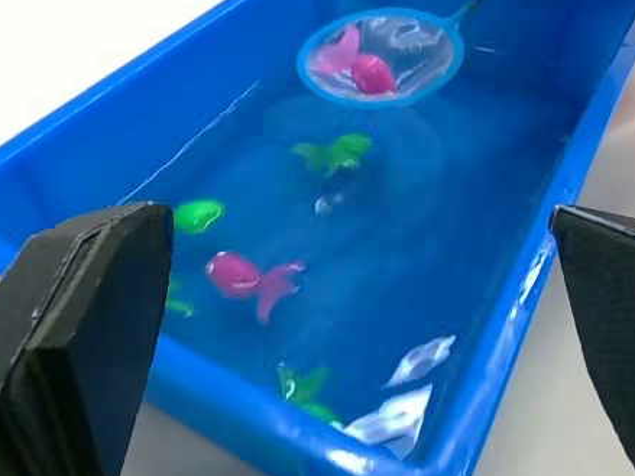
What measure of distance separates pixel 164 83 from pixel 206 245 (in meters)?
0.078

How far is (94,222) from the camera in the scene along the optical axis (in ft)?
0.252

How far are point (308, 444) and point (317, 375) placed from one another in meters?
0.068

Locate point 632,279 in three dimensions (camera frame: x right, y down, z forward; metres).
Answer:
(0.042, 0.006, 0.074)

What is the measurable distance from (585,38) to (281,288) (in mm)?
228

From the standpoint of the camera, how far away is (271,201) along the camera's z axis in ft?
0.873

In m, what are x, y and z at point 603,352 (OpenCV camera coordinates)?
(0.042, 0.017, 0.082)

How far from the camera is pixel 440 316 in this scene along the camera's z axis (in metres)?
0.217

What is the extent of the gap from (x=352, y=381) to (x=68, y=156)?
143 mm

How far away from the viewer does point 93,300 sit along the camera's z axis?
0.063 m

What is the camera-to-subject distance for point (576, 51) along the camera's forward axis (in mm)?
320

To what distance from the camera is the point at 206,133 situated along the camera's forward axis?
1.002ft

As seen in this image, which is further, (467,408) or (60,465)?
(467,408)

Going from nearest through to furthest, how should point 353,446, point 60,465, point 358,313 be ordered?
point 60,465
point 353,446
point 358,313

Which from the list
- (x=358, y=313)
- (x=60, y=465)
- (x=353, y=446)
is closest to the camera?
(x=60, y=465)

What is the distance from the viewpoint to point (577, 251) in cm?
9.1

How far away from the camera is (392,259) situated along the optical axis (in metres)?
0.240

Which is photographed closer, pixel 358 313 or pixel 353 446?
pixel 353 446

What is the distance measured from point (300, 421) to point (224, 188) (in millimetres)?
156

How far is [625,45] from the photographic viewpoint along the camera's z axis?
26.9 centimetres

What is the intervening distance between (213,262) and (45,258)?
0.161 meters

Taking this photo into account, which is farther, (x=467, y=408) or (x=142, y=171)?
(x=142, y=171)

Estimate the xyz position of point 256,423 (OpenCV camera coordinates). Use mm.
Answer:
(-15, 47, 142)
